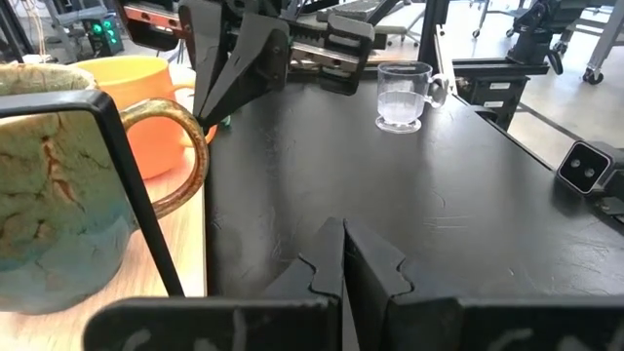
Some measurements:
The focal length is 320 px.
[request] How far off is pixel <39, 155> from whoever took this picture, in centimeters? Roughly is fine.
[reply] ~12 cm
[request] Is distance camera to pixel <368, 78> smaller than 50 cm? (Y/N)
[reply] N
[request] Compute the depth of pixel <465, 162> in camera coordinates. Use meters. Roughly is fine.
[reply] ~0.40 m
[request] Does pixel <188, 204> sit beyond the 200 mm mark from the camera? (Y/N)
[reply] Y
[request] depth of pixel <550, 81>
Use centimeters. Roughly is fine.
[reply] ~296 cm
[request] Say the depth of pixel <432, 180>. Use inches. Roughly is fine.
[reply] ~14 in
